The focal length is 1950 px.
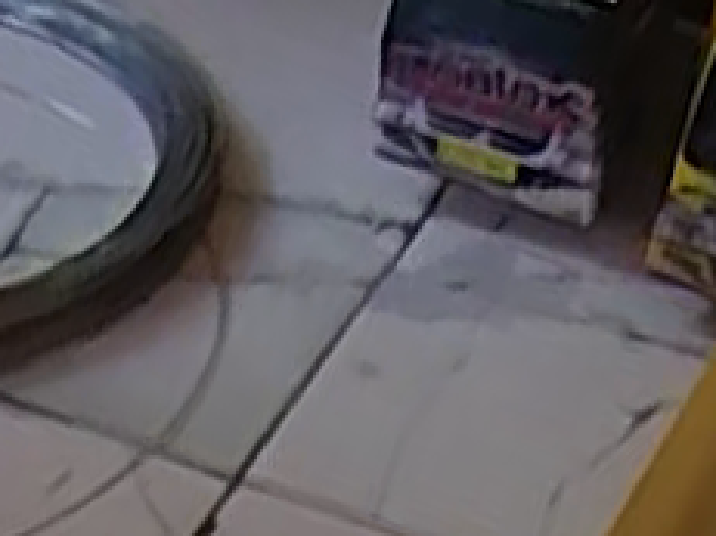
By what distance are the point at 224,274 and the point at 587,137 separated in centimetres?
15.0

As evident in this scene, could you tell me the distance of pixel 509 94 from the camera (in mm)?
737

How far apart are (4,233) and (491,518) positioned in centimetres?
24.4

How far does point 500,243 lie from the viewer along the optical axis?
77.8cm

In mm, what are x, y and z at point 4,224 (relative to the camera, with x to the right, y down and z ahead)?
(-144, -18, 789)

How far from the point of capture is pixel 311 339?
71.8cm

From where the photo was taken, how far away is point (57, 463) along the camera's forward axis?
0.666m

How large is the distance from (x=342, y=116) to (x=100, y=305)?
0.468ft

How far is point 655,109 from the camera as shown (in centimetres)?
80.4

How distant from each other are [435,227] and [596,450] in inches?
5.20

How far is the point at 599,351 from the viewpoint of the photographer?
0.737 m

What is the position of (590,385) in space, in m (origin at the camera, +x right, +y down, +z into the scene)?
(0.084, 0.043, 0.717)

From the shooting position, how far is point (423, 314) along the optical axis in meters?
0.727

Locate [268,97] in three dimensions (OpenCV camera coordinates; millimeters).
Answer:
(-39, -75, 852)

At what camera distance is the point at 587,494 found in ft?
2.201

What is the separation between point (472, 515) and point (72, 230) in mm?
219

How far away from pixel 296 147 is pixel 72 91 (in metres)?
0.105

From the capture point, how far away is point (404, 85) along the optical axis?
2.553 feet
